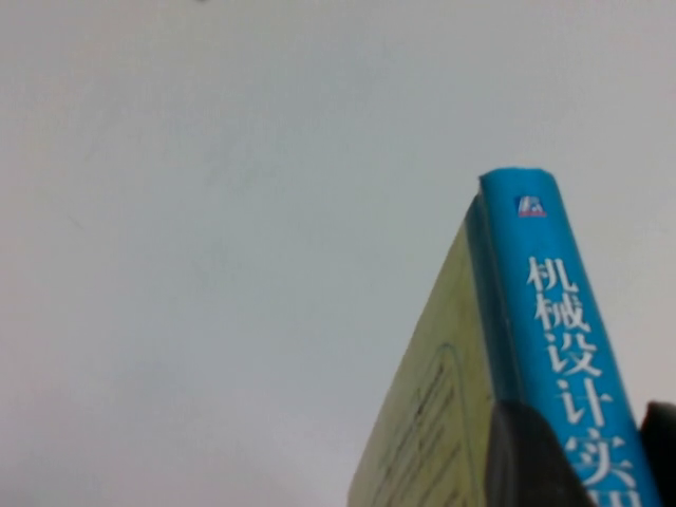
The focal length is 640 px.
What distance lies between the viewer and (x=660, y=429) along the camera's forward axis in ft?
0.349

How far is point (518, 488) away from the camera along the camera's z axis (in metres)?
0.081

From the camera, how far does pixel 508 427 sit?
0.098 m
